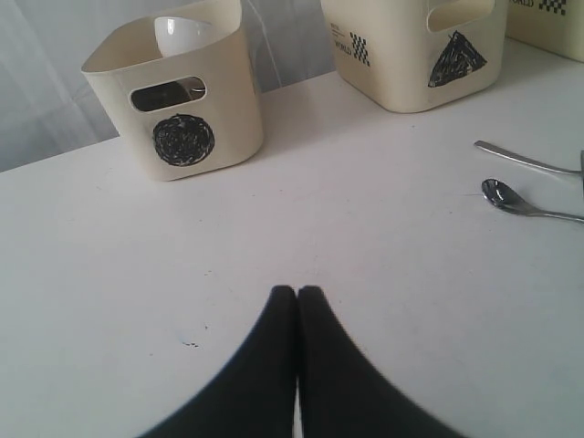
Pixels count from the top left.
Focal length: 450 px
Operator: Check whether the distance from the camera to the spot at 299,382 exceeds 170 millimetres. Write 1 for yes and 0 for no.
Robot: 0
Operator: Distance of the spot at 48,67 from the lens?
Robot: 677 millimetres.
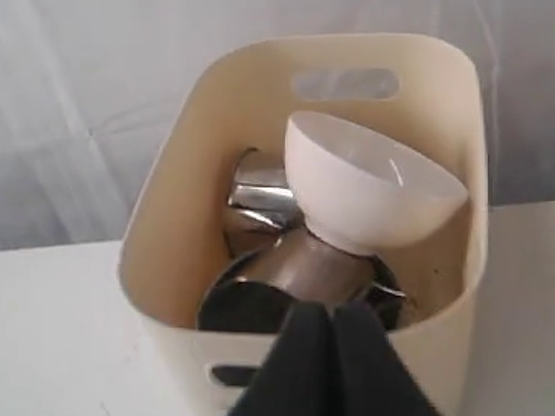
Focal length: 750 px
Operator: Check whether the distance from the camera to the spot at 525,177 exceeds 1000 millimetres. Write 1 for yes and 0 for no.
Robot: 0
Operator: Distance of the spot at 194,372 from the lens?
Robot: 353 millimetres.
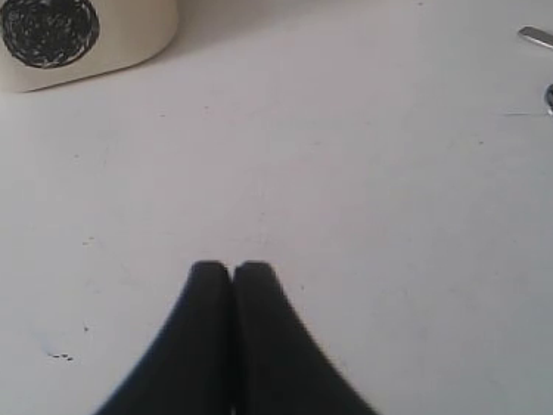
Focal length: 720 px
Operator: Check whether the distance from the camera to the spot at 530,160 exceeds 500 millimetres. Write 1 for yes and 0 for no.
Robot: 0
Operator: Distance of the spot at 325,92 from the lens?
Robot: 443 millimetres.
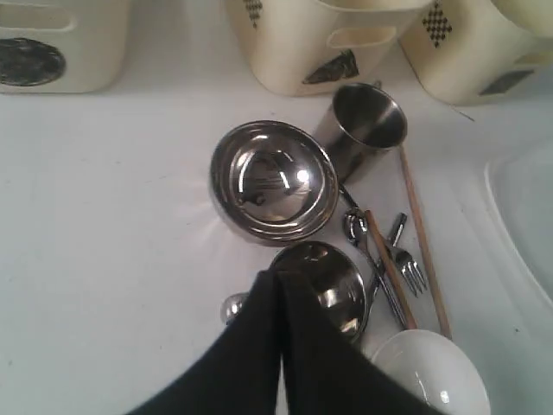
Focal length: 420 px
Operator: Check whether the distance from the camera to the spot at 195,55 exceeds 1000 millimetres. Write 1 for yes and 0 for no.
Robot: 0
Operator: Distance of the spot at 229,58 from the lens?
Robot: 533 millimetres.
